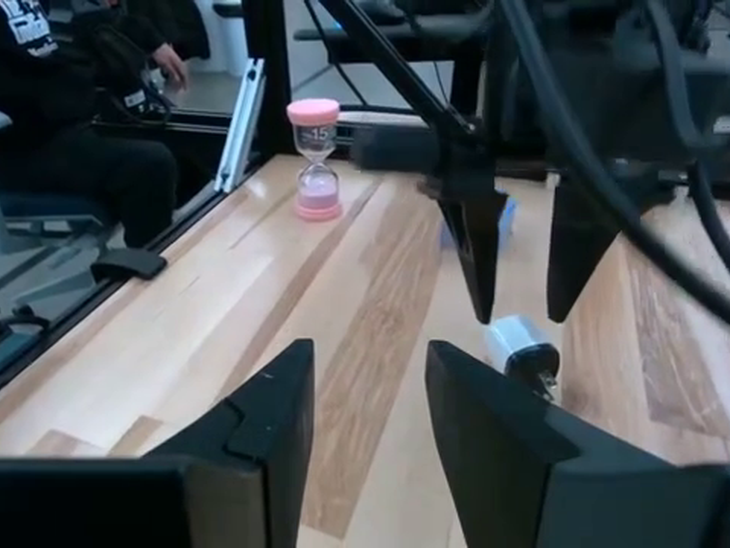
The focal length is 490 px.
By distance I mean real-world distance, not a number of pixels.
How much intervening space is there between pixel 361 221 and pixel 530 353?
0.725ft

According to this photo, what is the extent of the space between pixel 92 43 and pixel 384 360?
53.6cm

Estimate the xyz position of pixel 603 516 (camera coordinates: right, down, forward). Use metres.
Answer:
(0.023, 0.024, 0.051)

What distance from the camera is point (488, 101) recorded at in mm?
232

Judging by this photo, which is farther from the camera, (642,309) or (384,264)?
(384,264)

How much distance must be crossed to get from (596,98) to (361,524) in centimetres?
19.9

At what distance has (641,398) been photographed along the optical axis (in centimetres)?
28.6

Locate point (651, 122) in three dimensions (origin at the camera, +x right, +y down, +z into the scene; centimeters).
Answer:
(9.8, -5.2, 17.7)

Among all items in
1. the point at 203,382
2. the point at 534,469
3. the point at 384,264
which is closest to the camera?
the point at 534,469

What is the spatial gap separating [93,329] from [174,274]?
0.250 ft

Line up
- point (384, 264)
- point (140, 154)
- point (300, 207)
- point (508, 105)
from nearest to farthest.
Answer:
point (508, 105) < point (384, 264) < point (300, 207) < point (140, 154)

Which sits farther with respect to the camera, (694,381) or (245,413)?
(694,381)

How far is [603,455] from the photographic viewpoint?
62 millimetres

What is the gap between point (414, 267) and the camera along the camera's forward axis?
0.392 metres

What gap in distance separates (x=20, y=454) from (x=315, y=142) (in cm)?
30.6

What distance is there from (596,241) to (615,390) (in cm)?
9.7

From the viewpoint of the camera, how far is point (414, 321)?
33.9cm

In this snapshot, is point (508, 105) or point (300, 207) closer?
point (508, 105)

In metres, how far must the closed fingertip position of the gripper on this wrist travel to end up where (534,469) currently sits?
0.051

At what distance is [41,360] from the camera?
307mm

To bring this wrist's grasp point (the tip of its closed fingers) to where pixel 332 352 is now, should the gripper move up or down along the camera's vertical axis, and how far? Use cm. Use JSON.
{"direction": "down", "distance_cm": 3.1}

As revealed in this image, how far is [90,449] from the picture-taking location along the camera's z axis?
0.830 feet

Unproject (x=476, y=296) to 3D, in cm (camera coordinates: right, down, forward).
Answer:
(5.6, 1.1, 25.7)

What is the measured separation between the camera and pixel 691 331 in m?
0.332

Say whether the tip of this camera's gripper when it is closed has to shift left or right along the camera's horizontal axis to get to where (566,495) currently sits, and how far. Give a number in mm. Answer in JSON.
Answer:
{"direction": "right", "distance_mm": 21}

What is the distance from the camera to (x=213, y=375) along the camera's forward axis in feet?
0.979

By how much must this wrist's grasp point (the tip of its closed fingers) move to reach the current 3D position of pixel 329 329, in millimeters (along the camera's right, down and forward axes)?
(-26, 19, 224)
